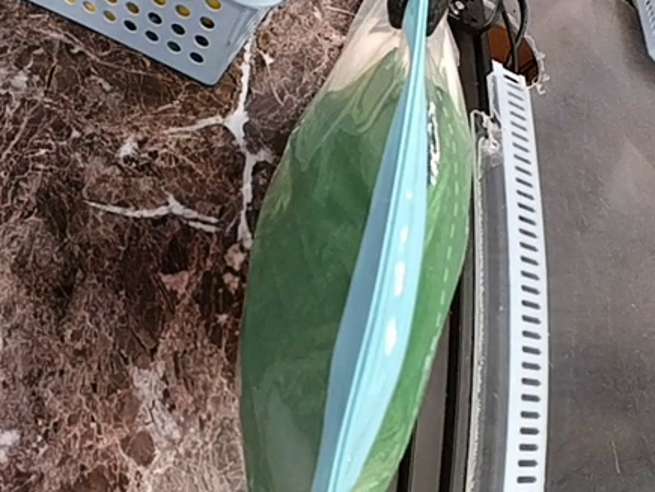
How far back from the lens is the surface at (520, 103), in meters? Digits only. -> 0.414
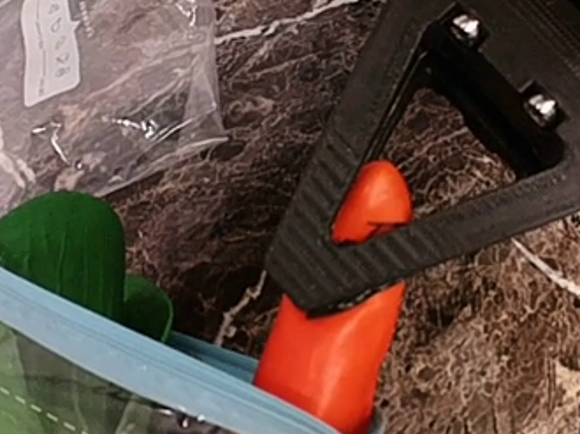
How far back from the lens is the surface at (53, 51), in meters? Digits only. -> 0.269
